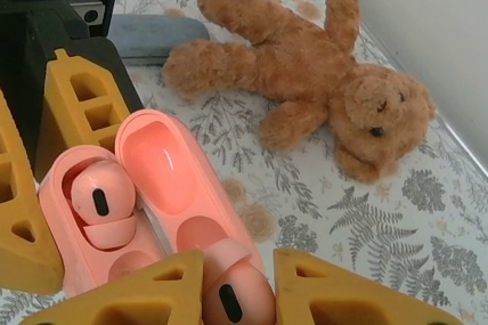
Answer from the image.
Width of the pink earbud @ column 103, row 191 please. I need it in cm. 1.5cm, roughly.
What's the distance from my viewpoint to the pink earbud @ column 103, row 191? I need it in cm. 10.8cm, roughly.
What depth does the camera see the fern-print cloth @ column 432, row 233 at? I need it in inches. That's 20.4in.
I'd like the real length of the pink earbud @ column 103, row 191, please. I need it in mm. Roughly 22mm at its longest.
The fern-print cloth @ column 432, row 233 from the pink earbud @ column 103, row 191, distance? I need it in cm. Around 50.1cm, point to point.
